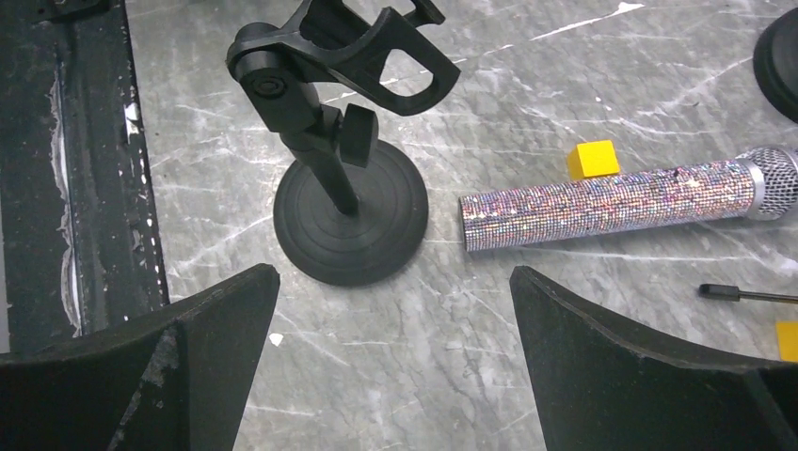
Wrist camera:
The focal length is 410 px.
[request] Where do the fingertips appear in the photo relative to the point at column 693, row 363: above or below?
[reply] above
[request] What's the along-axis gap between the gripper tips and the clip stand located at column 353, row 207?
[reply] 111 mm
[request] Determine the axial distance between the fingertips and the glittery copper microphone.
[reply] 101 mm
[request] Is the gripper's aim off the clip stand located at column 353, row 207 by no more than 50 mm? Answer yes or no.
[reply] no
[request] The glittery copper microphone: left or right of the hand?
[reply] right
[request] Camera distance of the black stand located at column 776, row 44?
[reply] 309 mm
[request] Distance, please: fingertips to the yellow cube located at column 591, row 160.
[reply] 201 mm
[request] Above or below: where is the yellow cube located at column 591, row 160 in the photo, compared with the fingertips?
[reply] above
